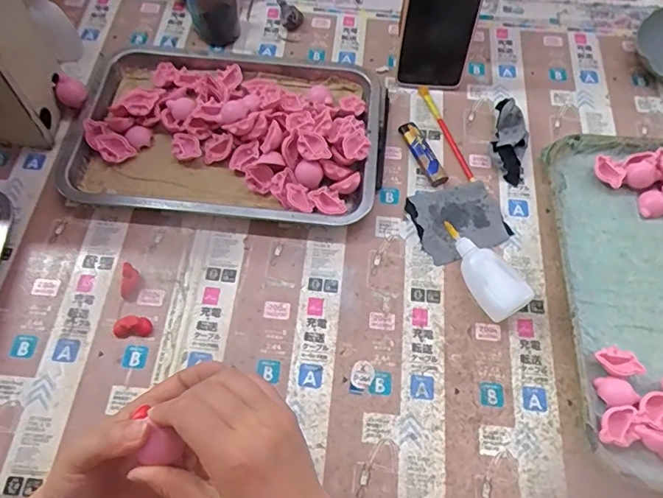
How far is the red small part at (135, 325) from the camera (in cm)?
44.8
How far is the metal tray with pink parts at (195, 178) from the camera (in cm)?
53.8
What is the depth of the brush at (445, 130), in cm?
55.3
